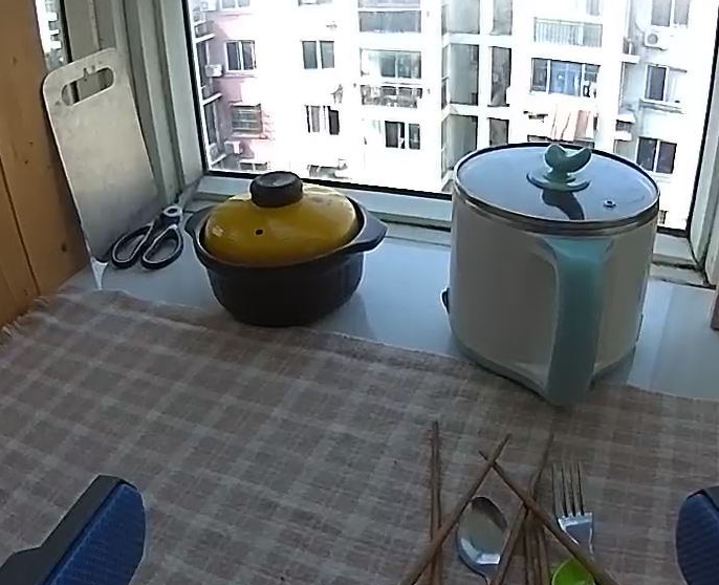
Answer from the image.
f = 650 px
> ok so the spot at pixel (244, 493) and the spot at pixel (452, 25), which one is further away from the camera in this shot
spot at pixel (452, 25)
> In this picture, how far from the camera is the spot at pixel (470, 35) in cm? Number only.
66.2
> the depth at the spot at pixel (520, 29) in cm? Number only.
63.8
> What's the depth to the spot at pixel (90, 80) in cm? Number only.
69.4
